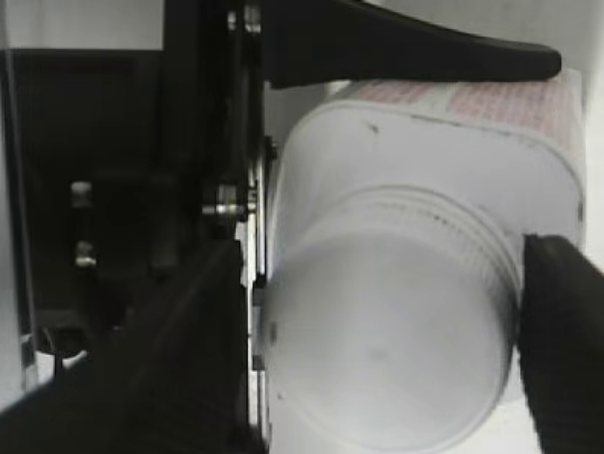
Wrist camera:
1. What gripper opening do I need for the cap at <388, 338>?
3.8 cm
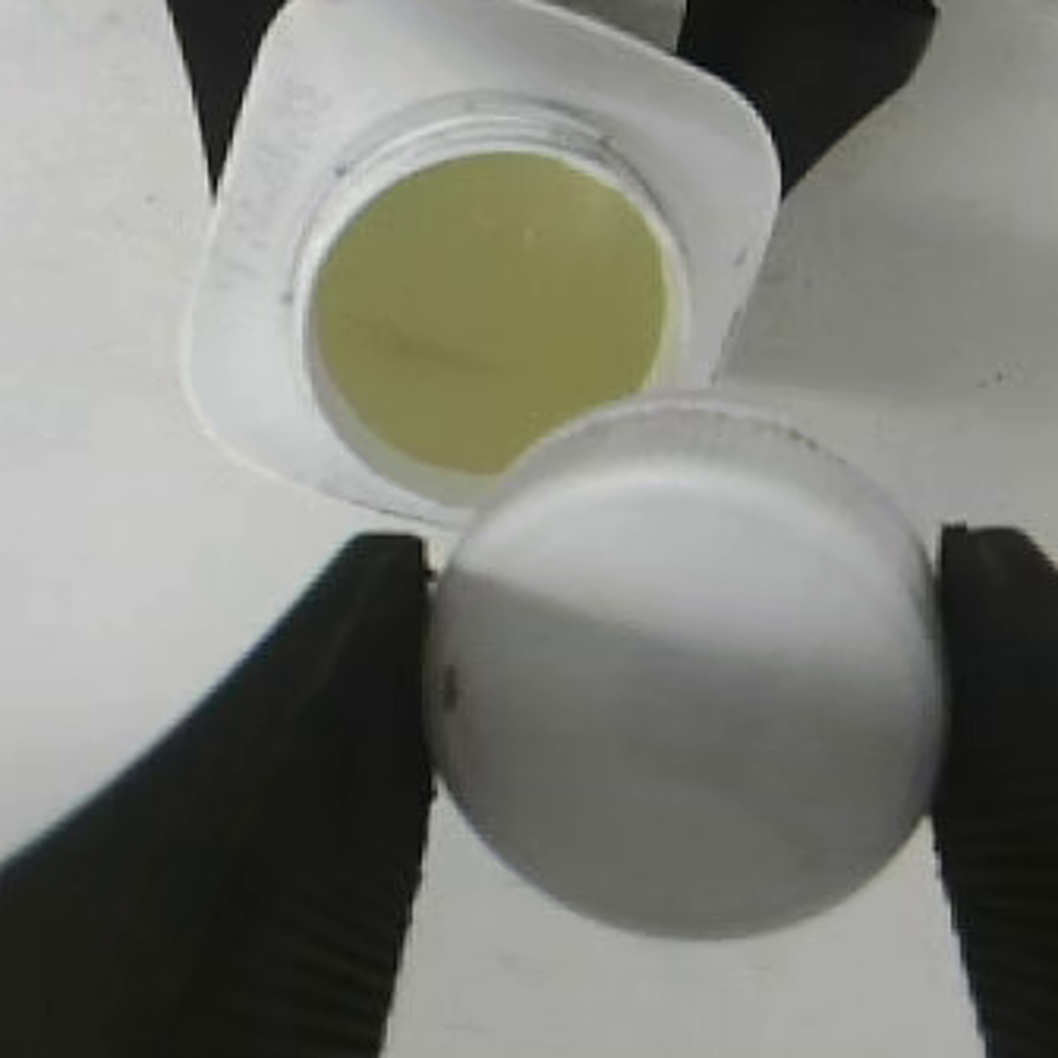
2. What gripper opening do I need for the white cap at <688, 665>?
3.7 cm
